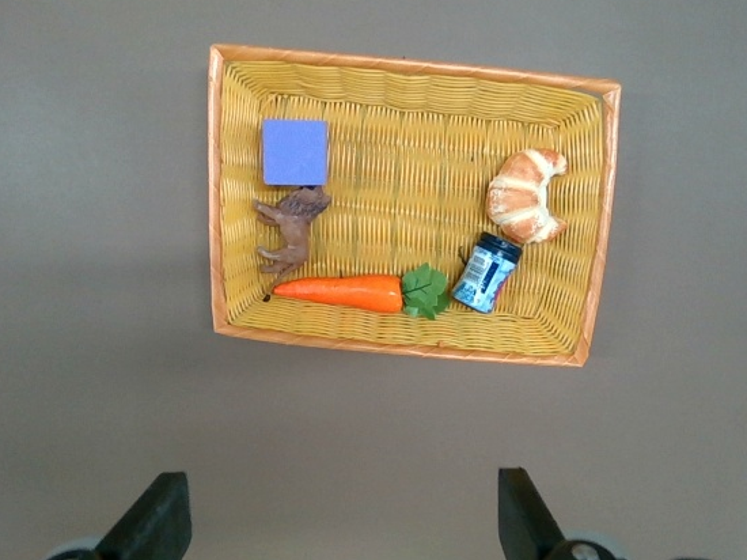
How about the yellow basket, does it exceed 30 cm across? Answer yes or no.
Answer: Yes
